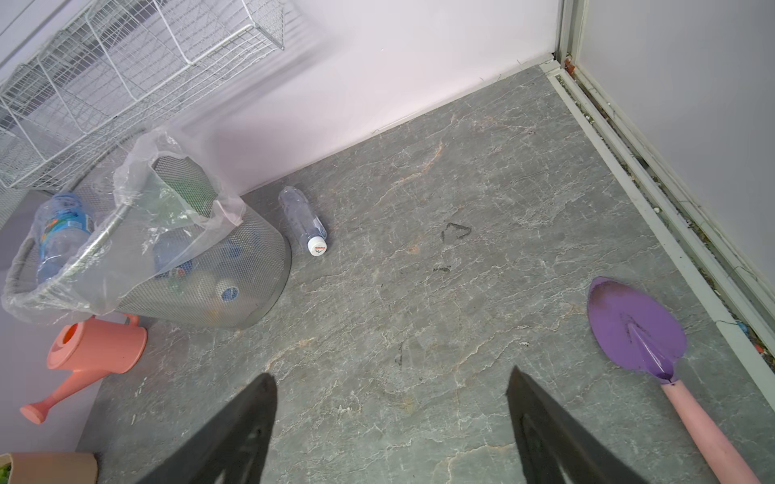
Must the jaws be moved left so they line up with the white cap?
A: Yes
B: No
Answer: A
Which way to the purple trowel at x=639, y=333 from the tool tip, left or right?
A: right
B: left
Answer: A
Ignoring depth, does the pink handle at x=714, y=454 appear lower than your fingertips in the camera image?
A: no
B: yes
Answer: B
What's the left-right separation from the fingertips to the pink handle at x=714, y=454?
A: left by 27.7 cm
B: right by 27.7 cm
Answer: B
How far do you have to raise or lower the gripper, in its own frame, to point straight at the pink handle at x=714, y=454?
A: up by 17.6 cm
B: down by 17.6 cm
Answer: B
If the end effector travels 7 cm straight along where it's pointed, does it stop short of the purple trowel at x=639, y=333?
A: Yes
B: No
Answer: A
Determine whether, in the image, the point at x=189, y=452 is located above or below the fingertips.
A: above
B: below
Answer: B
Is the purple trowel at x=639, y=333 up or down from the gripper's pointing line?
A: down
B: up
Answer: A
